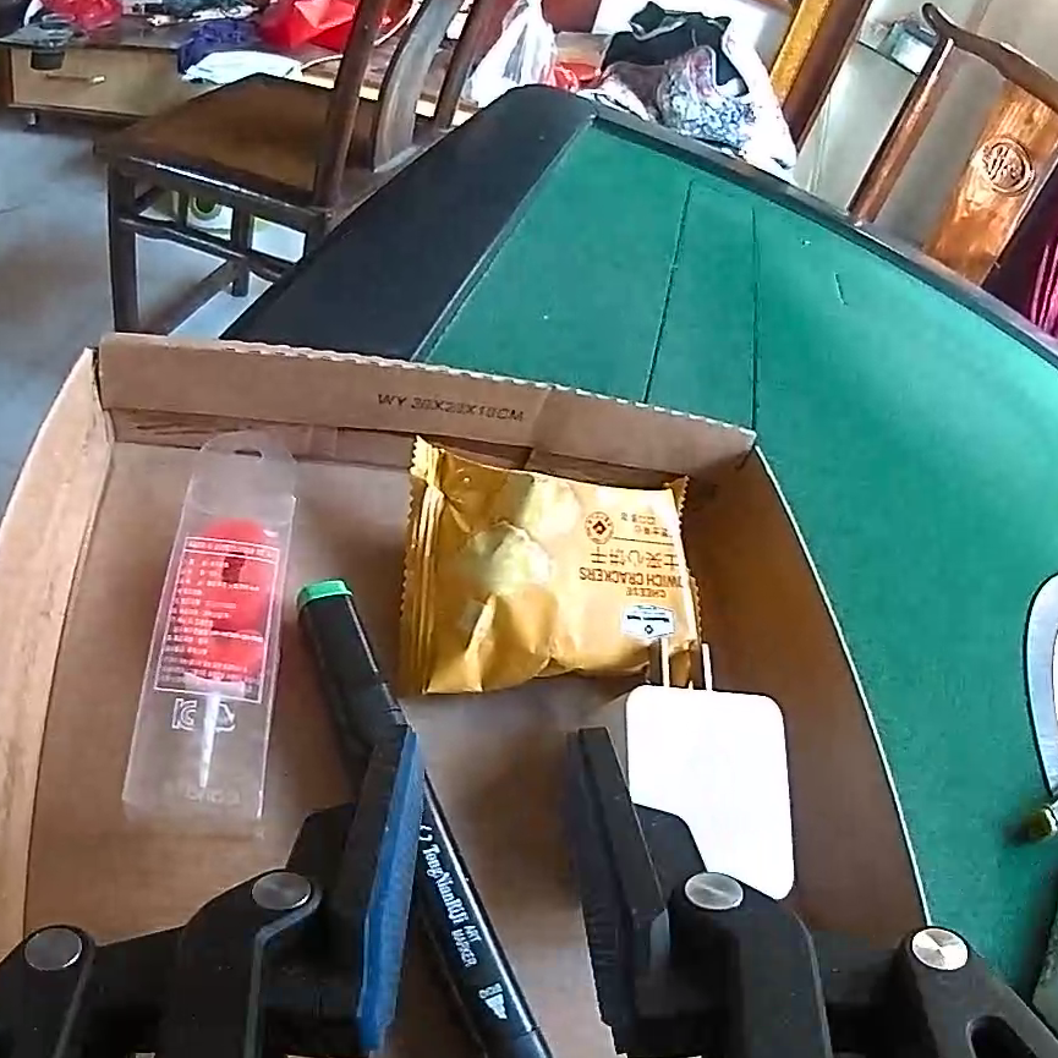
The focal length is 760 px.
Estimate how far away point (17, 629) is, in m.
0.140
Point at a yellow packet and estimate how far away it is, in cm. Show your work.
Location: (529, 576)
Edges: (404, 565), (690, 580)
Size in pixels = √((690 - 404)² + (580 - 565)²) = 286 px
Real size ≈ 7.5 cm
Distance from the camera = focal length × real size / size in pixels = 760 × 7.5 / 286 = 19.9 cm
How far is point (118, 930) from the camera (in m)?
0.132
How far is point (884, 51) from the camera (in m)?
1.432
